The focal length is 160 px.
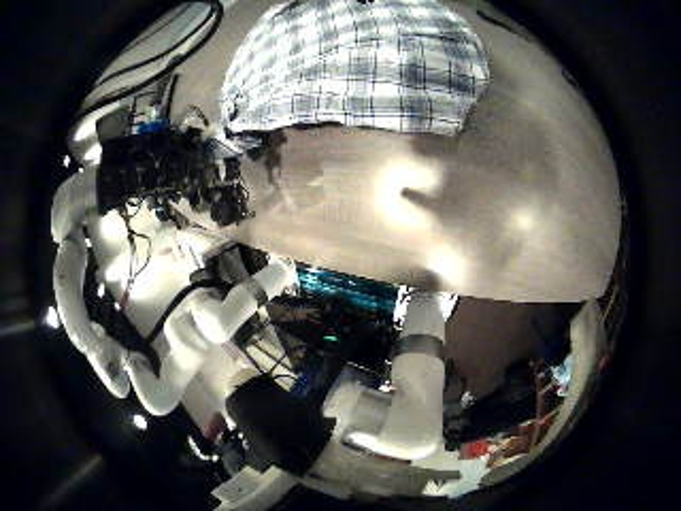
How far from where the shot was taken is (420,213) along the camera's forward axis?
0.21m

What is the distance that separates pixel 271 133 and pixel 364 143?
0.20 metres

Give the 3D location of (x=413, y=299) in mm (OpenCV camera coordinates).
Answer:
(188, 113, 349)

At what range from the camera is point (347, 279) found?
45.2 centimetres

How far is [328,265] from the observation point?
33.6cm

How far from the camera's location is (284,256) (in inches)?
15.53

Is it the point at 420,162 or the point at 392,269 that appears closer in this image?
the point at 420,162

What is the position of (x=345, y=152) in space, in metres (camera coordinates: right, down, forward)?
(0.017, -0.152, 0.222)

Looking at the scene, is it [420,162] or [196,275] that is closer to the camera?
[420,162]

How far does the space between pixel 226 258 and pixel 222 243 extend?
36.7 centimetres

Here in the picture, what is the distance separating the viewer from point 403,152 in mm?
187

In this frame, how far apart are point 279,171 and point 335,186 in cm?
12.8

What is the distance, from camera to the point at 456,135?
0.468ft

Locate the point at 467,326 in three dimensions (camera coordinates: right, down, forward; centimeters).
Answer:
(109.3, 62.4, 100.6)

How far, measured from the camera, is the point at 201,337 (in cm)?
29.6

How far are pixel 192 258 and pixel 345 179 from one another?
279.5 centimetres

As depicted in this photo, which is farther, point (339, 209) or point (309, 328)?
point (309, 328)

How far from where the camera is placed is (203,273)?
128.3cm

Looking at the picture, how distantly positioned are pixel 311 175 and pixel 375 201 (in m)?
0.12

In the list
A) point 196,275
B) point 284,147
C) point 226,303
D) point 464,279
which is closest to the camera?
point 464,279

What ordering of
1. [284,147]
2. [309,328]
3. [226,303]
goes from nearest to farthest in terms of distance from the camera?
[284,147], [226,303], [309,328]

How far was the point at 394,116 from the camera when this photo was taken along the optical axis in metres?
0.15

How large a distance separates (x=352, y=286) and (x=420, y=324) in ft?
0.72
